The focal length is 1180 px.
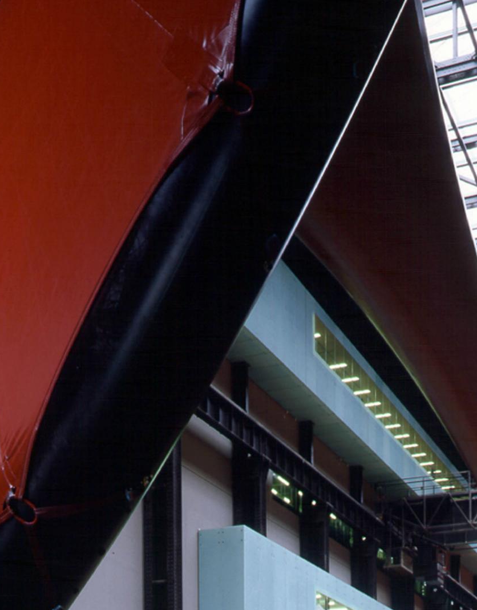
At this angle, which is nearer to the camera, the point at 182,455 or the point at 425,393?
the point at 425,393

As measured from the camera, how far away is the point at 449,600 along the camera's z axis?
51738 millimetres

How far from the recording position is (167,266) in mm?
2428

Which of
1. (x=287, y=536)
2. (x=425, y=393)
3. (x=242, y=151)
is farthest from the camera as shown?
(x=287, y=536)

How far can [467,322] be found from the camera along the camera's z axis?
328 inches

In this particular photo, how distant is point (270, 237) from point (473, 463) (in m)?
10.4

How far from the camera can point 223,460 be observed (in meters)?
31.6

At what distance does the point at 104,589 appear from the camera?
24.7 metres

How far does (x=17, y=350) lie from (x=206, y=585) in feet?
86.5

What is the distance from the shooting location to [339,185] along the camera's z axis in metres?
5.93

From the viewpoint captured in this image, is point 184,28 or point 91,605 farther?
point 91,605

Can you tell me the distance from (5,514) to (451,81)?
21.0 m

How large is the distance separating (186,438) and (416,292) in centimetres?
2192

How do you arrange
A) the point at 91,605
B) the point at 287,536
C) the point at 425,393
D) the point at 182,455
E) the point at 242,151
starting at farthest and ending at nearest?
the point at 287,536
the point at 182,455
the point at 91,605
the point at 425,393
the point at 242,151

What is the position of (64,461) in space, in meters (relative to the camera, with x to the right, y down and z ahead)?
(-0.37, 0.33, 2.52)

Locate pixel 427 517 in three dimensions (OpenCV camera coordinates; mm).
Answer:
(6760, 7564, 41407)

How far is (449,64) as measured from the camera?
22154 millimetres

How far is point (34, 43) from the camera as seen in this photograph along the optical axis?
2.78m

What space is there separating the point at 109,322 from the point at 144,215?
8.9 inches

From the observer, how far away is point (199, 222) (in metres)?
2.42

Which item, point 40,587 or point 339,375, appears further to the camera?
point 339,375

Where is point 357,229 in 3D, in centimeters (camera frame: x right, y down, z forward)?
(65, -41, 655)

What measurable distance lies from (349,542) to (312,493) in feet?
23.2
